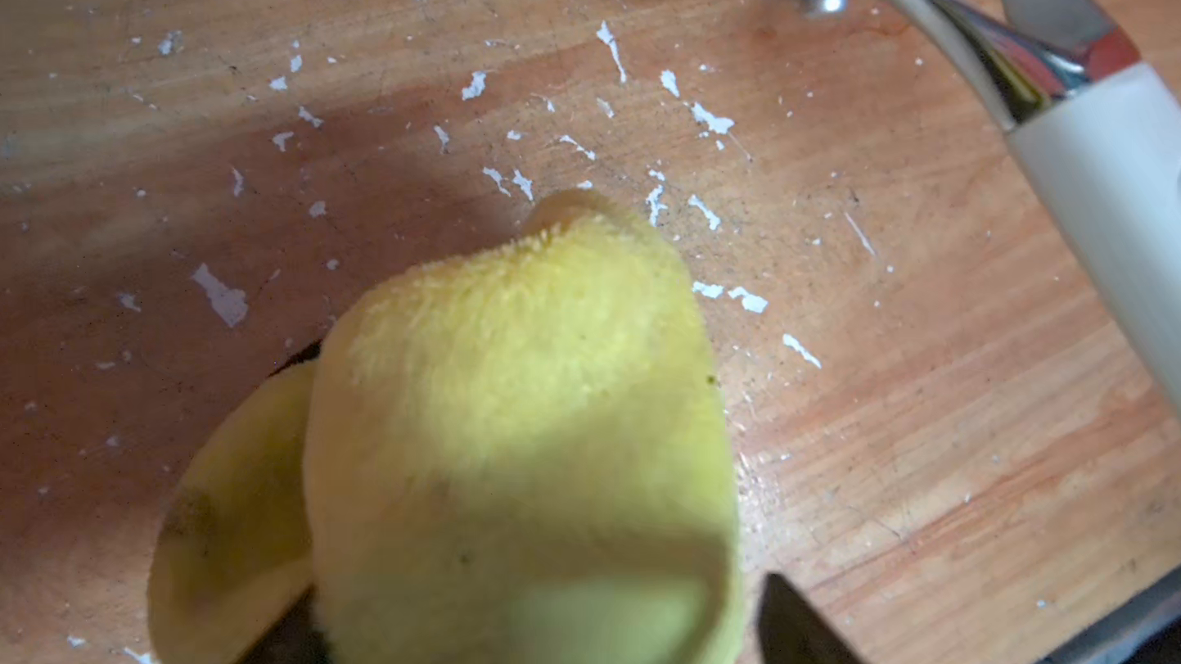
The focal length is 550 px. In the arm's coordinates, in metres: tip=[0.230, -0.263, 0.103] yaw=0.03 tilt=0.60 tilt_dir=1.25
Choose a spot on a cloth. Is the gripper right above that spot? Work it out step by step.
Cloth: pixel (516, 451)
Going straight down, the gripper lands at: (482, 478)
Offset right in the picture ≈ -0.008 m (measured in the arm's xy plane; from this camera angle, the point appears right of the landing spot)
Offset up in the picture ≈ 0.027 m
Picture right, in the arm's axes = (cos(yaw), sin(yaw)) = (cos(0.03), sin(0.03)) = (1.000, 0.030)
Picture up, in the arm's axes = (-sin(yaw), cos(yaw)) = (-0.030, 1.000)
Move = offset right × picture right + offset up × picture up = -0.008 × (1.000, 0.030) + 0.027 × (-0.030, 1.000) = (-0.009, 0.027) m
Target = tip + move = (0.230, -0.263) + (-0.009, 0.027) = (0.221, -0.236) m
Distance to move = √((-0.009)² + 0.027²) = 0.028 m
Lined up (within 0.02 m)? 0.028 ≥ 0.02, so no
